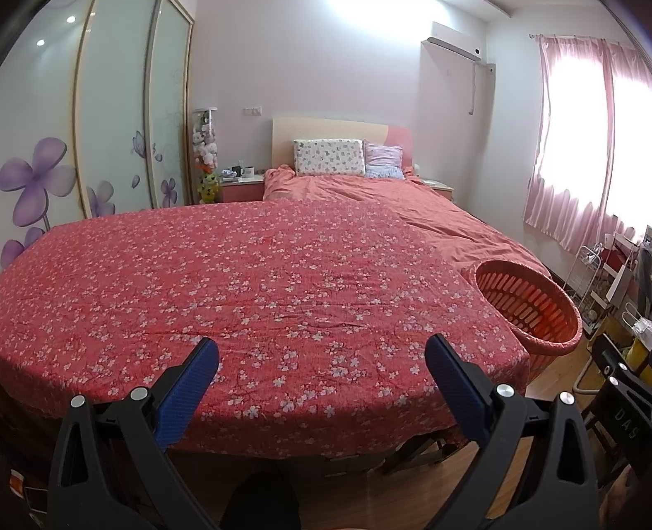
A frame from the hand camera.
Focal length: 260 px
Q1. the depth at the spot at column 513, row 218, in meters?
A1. Roughly 2.360 m.

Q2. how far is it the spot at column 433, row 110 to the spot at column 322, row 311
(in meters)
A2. Roughly 3.090 m.

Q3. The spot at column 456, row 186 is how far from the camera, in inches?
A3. Roughly 116.1 in.

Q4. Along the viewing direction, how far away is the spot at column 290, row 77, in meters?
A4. Roughly 2.015 m.

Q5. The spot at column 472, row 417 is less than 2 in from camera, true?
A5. No.

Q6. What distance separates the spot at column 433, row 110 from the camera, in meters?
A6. Roughly 2.407 m.

